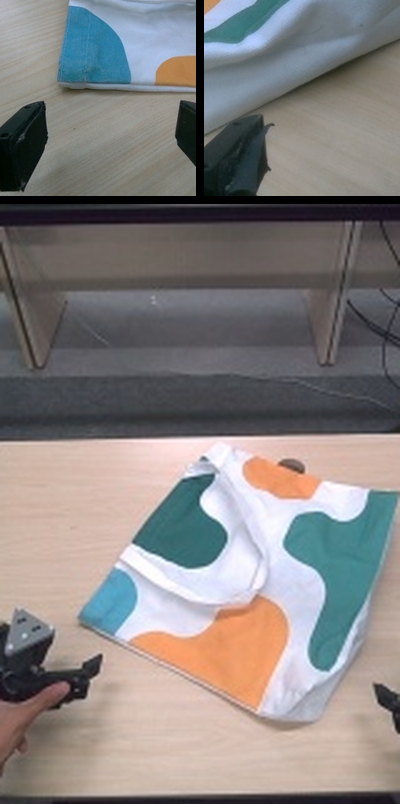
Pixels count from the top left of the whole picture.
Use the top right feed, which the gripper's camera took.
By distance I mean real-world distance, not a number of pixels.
Please estimate how far the point at (320,105) lies from the point at (219,149). Roughly is fine. Say it as you would aloud. Answer: nine centimetres
Checking: how far is the point at (273,75) from my camera right now? Roughly is fine. Say it as you would aloud. Answer: sixteen centimetres
Order the point at (219,149) and the point at (320,105) by distance to the camera: which is closest? Answer: the point at (219,149)
Range to the point at (384,35)? Roughly is fine. Say it as you would aloud. Answer: seventeen centimetres
depth from camera for the point at (310,90)
Roughly is fine. Say it as you would aloud. Answer: seventeen centimetres
quick q: the point at (332,108) under 30 centimetres from the cam? True or false? Answer: true
